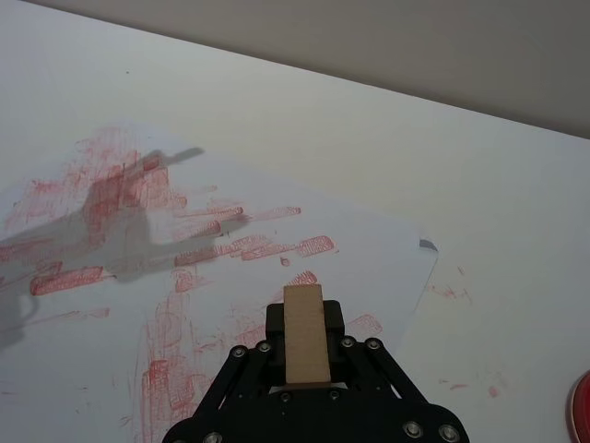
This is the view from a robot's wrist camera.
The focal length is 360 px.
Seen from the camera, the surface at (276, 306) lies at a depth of 16 centimeters.
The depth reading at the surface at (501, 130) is 27 centimeters.
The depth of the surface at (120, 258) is 22 centimeters.
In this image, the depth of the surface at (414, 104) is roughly 30 centimeters.
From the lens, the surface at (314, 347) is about 14 centimeters away.
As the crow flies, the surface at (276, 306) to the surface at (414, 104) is 22 centimeters.
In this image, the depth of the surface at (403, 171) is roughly 26 centimeters.
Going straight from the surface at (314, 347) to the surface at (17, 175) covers 28 centimeters.
